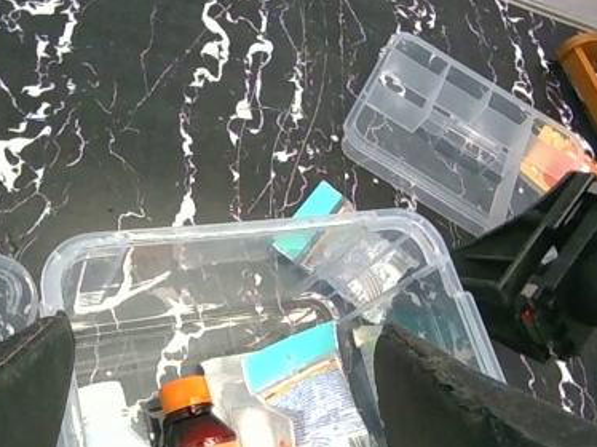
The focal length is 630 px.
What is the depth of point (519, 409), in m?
0.090
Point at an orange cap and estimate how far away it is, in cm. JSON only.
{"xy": [187, 391], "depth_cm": 35.0}
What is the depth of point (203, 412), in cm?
35.1
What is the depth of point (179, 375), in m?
0.389
